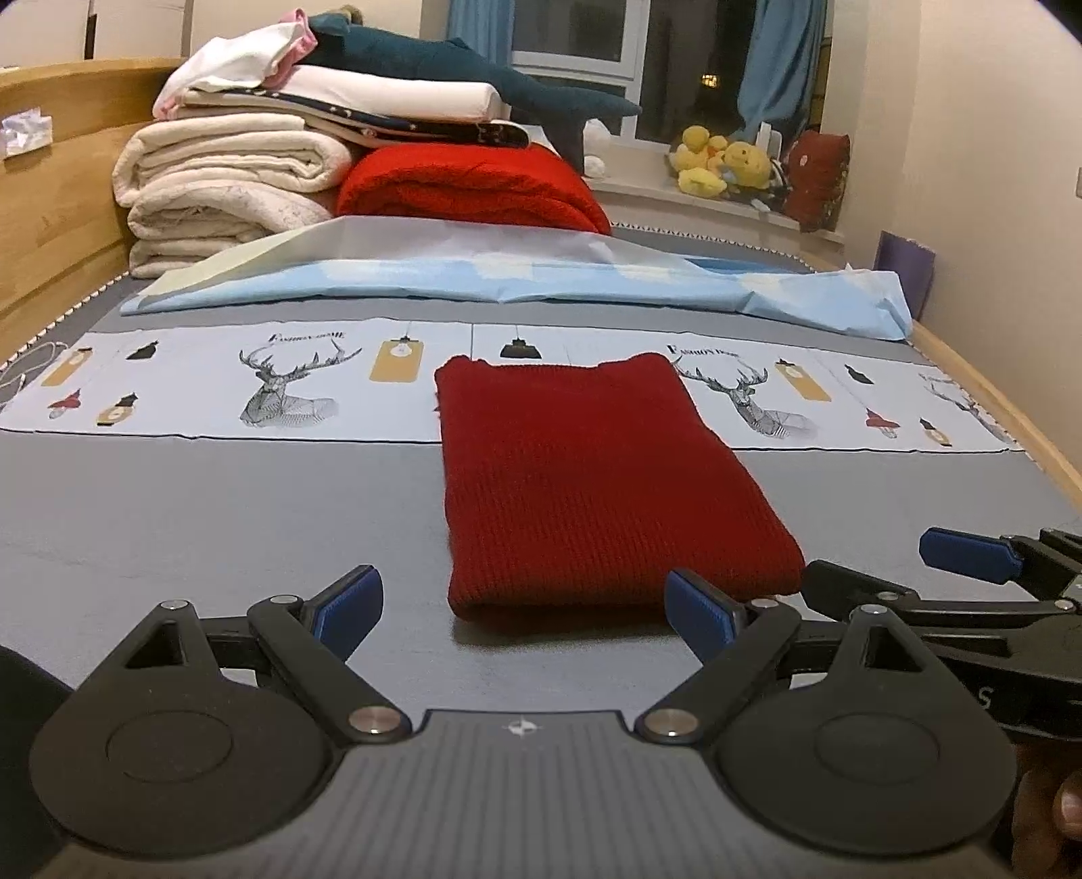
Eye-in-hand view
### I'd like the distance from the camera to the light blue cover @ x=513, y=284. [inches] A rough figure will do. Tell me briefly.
The light blue cover @ x=513, y=284 sits 35 in from the camera.

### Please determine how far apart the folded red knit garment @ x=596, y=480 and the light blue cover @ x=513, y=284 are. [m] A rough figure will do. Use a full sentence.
The distance separating the folded red knit garment @ x=596, y=480 and the light blue cover @ x=513, y=284 is roughly 0.62 m.

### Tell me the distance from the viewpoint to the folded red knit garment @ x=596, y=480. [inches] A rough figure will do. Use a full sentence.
The folded red knit garment @ x=596, y=480 is at a depth of 15 in.

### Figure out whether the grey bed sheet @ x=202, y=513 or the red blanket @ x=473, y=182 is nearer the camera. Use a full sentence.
Of the red blanket @ x=473, y=182 and the grey bed sheet @ x=202, y=513, nearest the camera position is the grey bed sheet.

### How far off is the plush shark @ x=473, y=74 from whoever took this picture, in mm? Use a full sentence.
Relative to the camera, the plush shark @ x=473, y=74 sits at a depth of 931 mm.

